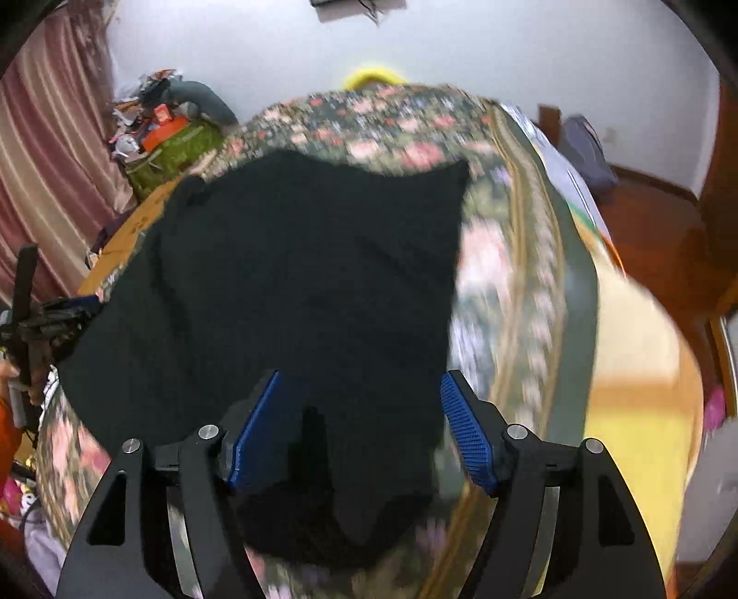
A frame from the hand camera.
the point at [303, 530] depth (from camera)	0.102m.
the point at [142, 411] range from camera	0.138m.
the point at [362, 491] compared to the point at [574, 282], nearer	The point at [362, 491].
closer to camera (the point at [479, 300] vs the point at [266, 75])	The point at [479, 300].
